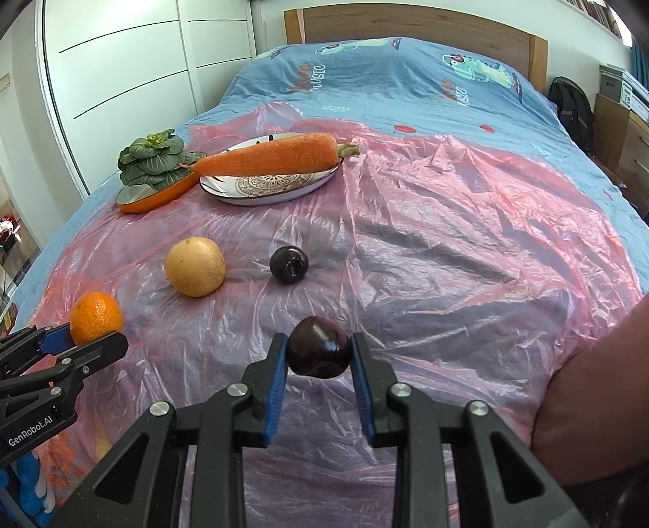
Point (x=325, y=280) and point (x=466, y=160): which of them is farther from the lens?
point (x=466, y=160)
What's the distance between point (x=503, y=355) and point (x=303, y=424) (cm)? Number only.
12.8
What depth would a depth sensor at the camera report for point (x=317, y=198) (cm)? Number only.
26.7
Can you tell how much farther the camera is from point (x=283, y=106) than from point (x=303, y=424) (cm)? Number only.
30.5
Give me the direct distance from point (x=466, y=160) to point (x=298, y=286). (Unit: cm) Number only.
28.0
